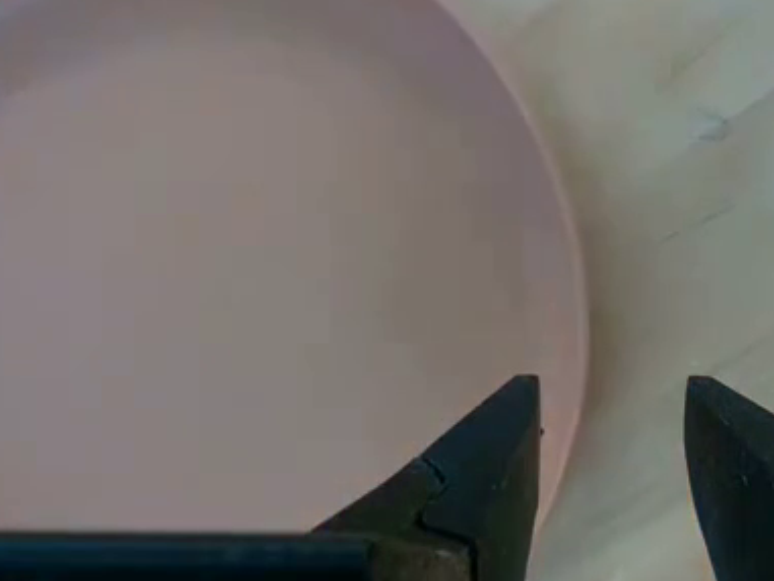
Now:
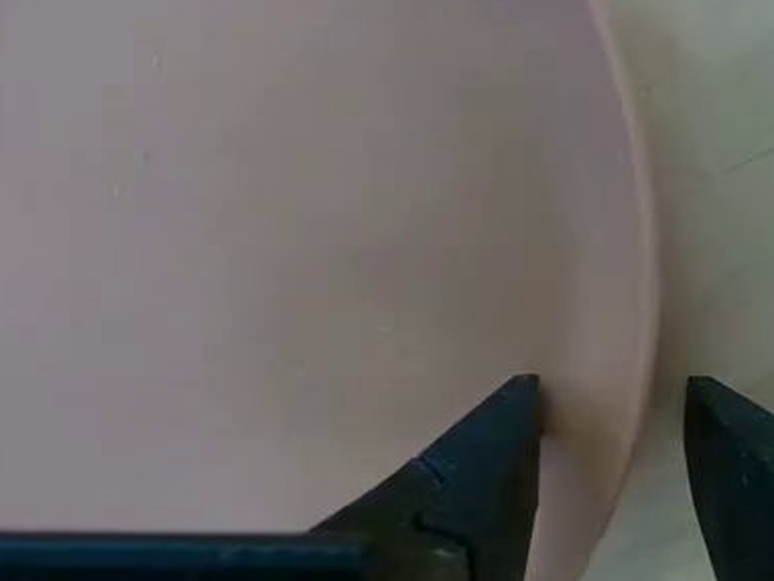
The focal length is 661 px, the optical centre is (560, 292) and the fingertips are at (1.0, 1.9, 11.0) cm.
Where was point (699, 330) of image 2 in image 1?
[635, 340]
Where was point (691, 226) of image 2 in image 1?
[622, 278]
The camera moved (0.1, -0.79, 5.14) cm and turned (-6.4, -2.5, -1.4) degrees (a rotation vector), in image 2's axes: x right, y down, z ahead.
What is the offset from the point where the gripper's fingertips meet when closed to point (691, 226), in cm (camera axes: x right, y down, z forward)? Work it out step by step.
In image 1: (622, 278)
Lens distortion: small
Corrected for the turn = (622, 278) rotated by (6.4, 2.5, 1.4) degrees = (653, 205)
Parallax in x = 653 - 691 = -38 px
Pixels from centre = 653 - 560 = 93 px
Depth = (focal length × move right - pixels from centre × move ahead) / parallax = (661 × 0.1 - 93 × 5.14) / (-38) = (66.1 - 478.02) / (-38) = -411.92 / (-38) = 10.8 cm
Right of the camera = (x - centre x) × depth / focal length = (691 - 560) × 10.8 / 661 = 2.1 cm
Down from the camera = (y - centre y) × depth / focal length = (226 - 292) × 10.8 / 661 = -1.1 cm
Offset = (right, down, depth) - fingertips = (2.1, -1.1, 10.8) - (1.0, 1.9, 11.0) = (1.1, -3.0, -0.2) cm
Between the fingers? no
